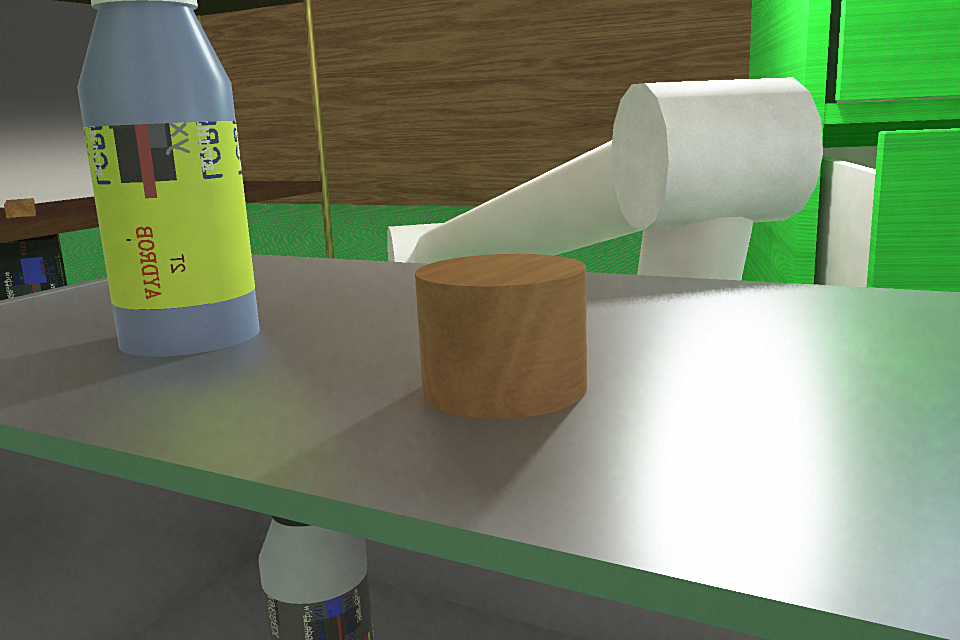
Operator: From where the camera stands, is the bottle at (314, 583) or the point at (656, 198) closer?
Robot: the bottle at (314, 583)
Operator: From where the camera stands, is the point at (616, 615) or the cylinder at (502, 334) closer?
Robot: the cylinder at (502, 334)
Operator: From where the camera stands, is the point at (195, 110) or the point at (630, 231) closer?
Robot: the point at (195, 110)
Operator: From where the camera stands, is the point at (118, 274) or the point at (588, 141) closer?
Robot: the point at (118, 274)
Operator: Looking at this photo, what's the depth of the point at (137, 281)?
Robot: approximately 24.3cm
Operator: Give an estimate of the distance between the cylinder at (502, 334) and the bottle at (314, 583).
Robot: approximately 18.6cm
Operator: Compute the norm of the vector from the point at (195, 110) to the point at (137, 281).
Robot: approximately 5.4cm
